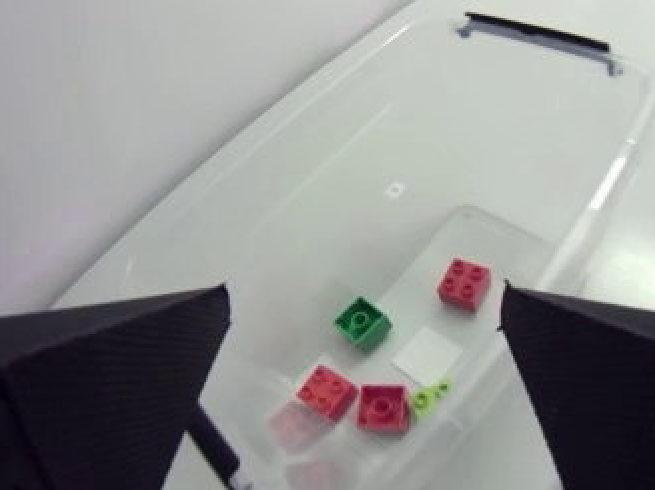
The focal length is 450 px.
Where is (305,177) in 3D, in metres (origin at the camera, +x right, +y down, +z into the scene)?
(-0.014, -0.043, 0.287)

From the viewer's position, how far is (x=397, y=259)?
14.74 inches

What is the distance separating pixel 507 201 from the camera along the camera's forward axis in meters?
0.38

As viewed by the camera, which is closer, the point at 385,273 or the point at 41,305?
the point at 385,273

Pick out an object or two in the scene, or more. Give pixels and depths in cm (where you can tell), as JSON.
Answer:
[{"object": "clear container", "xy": [605, 155]}, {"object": "red brick", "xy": [467, 281], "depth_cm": 33.4}, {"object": "green brick", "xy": [363, 325], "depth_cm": 34.4}]

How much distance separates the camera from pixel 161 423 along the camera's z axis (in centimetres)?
7.8

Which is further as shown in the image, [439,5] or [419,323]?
[439,5]

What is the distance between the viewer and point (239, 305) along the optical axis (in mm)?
295

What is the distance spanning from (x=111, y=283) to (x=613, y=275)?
53.3 cm

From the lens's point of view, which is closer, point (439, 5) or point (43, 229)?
point (43, 229)

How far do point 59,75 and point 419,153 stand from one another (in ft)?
1.34

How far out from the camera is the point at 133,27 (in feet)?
1.50

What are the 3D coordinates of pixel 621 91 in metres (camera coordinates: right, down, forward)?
(0.168, -0.084, 0.209)

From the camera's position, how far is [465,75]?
0.989 ft

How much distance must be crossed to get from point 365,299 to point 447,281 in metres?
0.07

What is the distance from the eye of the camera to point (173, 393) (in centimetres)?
8.3

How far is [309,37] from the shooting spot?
619 mm

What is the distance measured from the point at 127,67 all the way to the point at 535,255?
487mm
